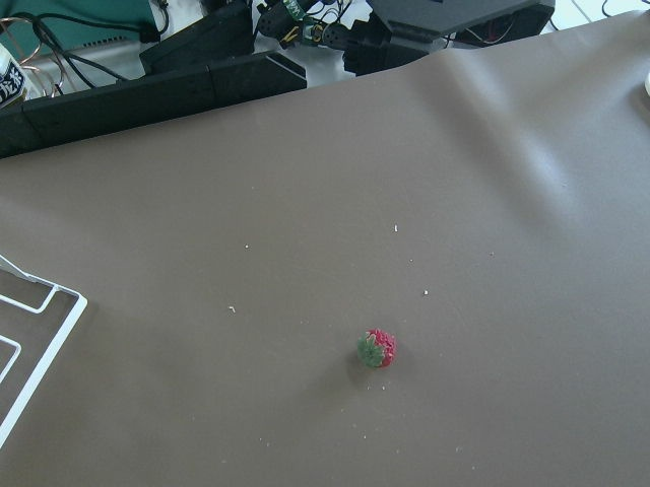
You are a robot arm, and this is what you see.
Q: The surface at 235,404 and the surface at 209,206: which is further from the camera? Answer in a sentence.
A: It's the surface at 209,206.
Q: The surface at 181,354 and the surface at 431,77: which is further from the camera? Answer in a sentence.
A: It's the surface at 431,77.
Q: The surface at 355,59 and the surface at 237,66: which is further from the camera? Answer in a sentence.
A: It's the surface at 355,59.
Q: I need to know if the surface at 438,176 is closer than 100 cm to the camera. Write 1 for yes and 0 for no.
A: 1
